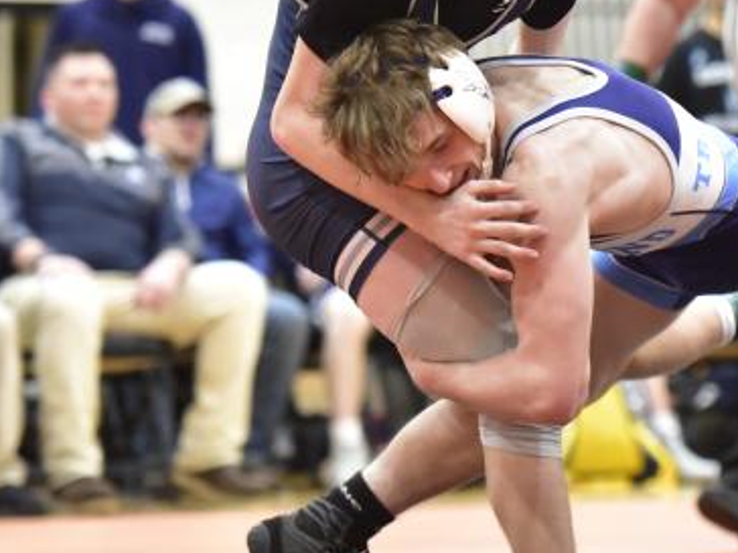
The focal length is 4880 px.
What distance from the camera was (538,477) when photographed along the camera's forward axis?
19.1 ft

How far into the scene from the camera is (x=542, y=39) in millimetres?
6354

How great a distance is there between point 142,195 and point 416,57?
8.67 metres

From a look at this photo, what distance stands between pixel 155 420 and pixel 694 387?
1.79 metres

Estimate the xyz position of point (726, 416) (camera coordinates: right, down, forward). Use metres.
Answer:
(1.07, 0.42, 14.53)

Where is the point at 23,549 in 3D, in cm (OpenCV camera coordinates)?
(-73, 58, 1039)

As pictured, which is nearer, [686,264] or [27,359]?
[686,264]

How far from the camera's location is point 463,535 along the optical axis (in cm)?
1105

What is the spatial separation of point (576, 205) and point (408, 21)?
30 centimetres

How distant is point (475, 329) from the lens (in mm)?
5688

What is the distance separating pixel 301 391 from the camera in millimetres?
19295

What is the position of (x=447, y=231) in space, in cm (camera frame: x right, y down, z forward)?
(9, -5, 543)

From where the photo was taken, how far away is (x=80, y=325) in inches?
513

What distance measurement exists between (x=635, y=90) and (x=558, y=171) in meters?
0.43

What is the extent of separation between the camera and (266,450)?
14222 mm

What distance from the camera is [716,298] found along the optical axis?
6.78 metres

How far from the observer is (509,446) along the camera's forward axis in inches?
229

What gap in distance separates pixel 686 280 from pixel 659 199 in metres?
0.50

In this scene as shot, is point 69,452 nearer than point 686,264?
No

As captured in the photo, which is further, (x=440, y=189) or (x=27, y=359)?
(x=27, y=359)

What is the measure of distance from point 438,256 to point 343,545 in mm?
605
